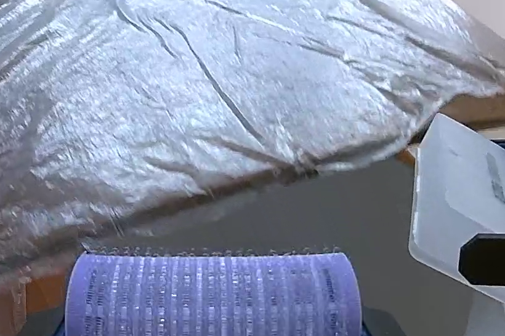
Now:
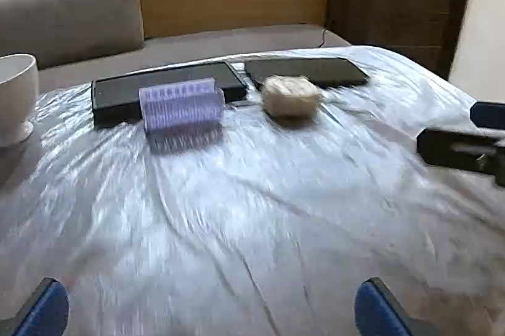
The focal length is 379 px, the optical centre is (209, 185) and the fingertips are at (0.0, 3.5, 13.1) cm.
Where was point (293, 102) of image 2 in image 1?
out of view
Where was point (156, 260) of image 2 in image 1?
[106, 35]
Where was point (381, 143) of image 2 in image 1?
out of view
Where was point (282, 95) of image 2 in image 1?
out of view
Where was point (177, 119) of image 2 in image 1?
out of view
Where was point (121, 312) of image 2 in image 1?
[68, 64]
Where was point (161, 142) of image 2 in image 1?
out of view
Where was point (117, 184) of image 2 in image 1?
out of view
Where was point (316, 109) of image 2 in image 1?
out of view
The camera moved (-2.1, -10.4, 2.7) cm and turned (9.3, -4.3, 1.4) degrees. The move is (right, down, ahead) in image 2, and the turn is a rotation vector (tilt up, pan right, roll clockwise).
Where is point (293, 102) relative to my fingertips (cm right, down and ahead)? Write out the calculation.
In image 1: out of view, so can't triangulate
Depth by eye: about 32.8 cm
Right of the camera: about 7.5 cm
Down from the camera: about -7.4 cm
From the fingertips = (right, down, depth) - fingertips = (7.5, -7.4, 32.8) - (0.0, 3.5, 13.1) = (7.5, -10.9, 19.7) cm
Between the fingers? no
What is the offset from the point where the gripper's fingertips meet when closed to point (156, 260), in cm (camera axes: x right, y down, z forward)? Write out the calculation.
In image 1: (106, 35)
Lens distortion: too large to triangulate
Depth by eye: about 22.2 cm
Right of the camera = (x - centre x) * depth / focal length = (156 - 209) * 22.2 / 379 = -3.1 cm
Down from the camera = (y - centre y) * depth / focal length = (260 - 185) * 22.2 / 379 = 4.4 cm
From the fingertips = (right, down, depth) - fingertips = (-3.1, 4.4, 22.2) - (0.0, 3.5, 13.1) = (-3.1, 0.9, 9.1) cm
Between the fingers? no
